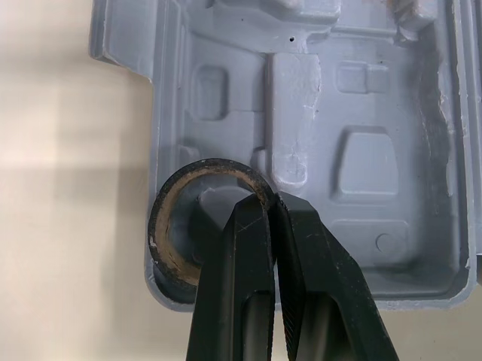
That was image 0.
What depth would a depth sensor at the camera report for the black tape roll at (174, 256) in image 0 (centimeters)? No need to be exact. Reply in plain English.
Maybe 9 cm.
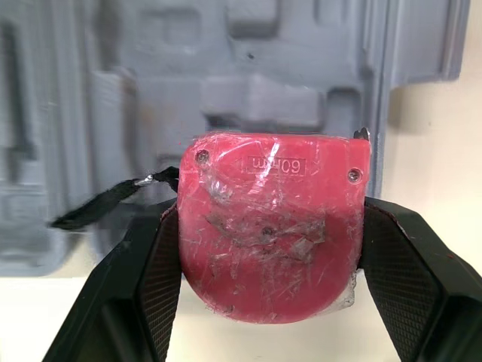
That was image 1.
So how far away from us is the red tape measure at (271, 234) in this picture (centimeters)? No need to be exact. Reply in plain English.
Estimated at 8 cm.
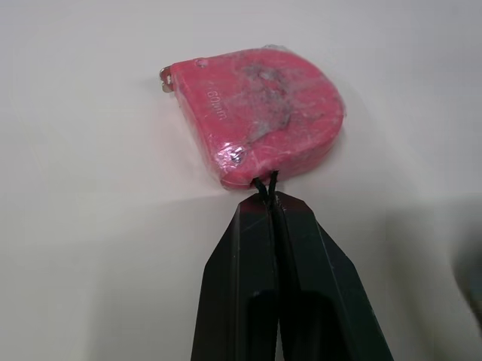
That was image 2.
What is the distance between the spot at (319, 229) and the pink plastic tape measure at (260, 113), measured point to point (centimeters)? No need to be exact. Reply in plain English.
~5 cm
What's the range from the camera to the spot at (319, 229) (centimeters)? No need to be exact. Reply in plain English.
Estimated at 7 cm.
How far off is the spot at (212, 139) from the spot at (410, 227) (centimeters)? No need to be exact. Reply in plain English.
They're about 7 cm apart.
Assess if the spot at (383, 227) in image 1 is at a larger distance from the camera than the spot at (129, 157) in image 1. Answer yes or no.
no
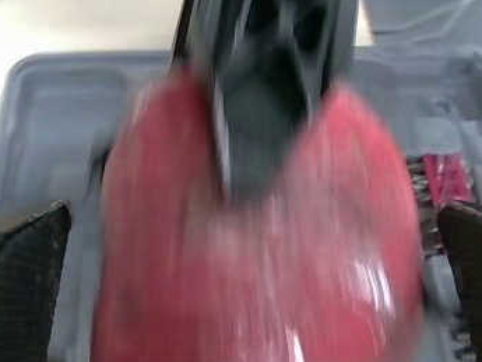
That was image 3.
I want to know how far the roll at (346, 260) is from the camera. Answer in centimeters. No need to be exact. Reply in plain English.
Approximately 9 cm.
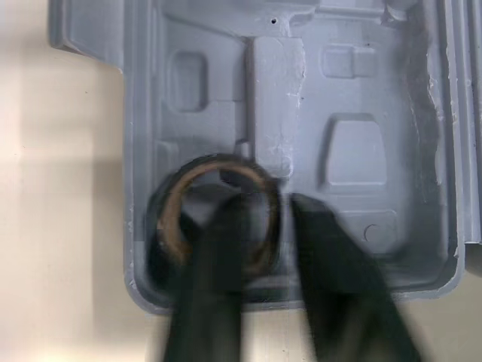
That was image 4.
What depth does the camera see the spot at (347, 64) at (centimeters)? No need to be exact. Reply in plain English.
It's 12 cm away.
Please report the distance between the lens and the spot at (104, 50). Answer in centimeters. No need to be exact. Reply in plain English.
Close to 9 cm.
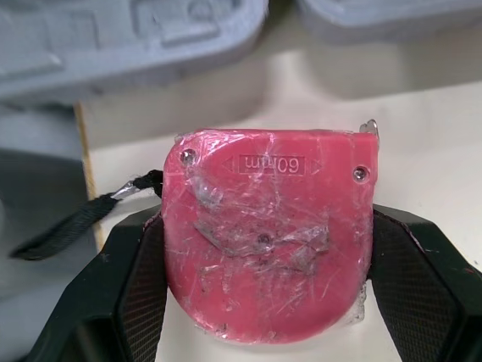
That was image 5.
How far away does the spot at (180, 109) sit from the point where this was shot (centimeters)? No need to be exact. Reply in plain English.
Looks like 10 cm.
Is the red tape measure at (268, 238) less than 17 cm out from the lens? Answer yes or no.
yes
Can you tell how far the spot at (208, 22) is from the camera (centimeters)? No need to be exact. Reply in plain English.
Approximately 8 cm.
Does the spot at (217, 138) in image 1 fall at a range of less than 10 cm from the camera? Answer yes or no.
yes
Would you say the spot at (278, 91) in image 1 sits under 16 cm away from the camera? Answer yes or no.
yes
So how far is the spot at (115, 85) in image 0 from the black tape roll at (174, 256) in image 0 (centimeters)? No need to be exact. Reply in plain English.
Around 7 cm, point to point.
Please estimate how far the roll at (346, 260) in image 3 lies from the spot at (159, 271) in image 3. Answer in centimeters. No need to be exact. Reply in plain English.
About 3 cm.
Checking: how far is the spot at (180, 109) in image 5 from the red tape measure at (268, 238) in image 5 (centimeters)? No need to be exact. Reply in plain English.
Best guess: 5 cm.
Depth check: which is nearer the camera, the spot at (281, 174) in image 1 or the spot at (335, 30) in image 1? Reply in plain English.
Should be the spot at (281, 174) in image 1.
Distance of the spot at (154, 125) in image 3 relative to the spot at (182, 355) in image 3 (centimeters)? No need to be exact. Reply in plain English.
roughly 4 cm
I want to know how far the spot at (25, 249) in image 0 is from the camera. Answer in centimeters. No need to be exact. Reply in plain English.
Maybe 11 cm.
